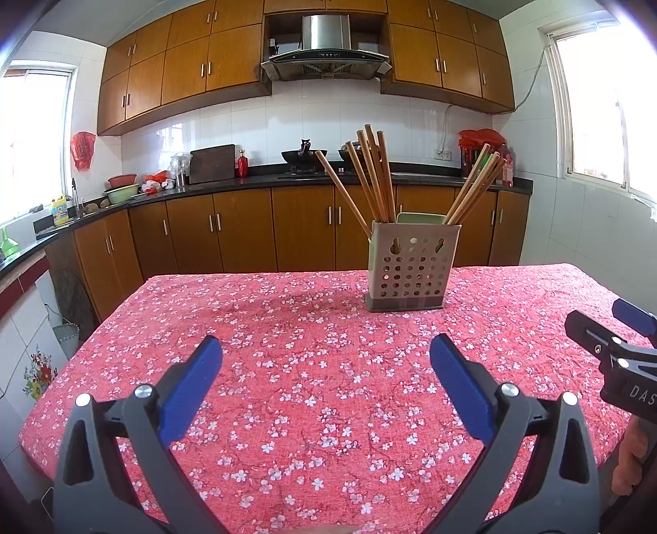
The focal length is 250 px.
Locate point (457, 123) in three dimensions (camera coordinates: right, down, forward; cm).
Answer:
(116.8, -129.7, 177.3)

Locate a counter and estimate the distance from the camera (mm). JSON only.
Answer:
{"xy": [206, 188], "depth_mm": 1437}

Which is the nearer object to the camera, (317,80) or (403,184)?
(403,184)

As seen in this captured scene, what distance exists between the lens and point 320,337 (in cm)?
33.3

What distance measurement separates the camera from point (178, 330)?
33.0 centimetres

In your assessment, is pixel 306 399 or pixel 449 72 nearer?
pixel 306 399

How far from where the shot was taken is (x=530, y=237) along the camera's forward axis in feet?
4.989

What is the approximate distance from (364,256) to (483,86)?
67.52 inches

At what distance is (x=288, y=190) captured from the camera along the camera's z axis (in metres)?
1.452

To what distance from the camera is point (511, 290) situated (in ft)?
1.418

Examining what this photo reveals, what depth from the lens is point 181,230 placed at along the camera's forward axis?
1.514 m

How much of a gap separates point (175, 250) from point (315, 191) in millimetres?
1070

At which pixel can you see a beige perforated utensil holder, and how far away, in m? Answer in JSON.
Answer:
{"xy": [407, 265], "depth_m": 0.359}

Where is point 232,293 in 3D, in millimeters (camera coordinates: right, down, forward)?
(-175, 47, 442)

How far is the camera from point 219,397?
9.02 inches

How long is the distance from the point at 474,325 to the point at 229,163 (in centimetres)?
203.0

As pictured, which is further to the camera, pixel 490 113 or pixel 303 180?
pixel 490 113

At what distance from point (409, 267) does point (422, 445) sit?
0.251 meters

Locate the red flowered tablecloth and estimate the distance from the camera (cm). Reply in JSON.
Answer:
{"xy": [320, 353], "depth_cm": 30.5}

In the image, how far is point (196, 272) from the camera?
64.61 inches
